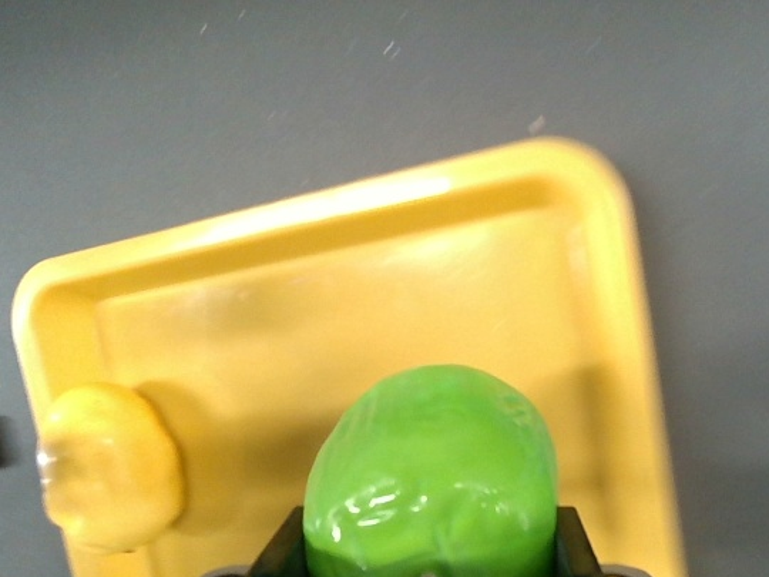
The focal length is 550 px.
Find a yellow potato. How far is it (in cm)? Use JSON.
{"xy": [107, 463], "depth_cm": 27.1}
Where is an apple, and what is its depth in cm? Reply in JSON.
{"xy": [427, 529], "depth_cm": 13.8}
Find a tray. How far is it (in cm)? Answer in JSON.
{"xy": [427, 285], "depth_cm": 26.9}
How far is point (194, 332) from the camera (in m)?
0.30
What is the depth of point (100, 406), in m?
0.28
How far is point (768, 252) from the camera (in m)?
0.23
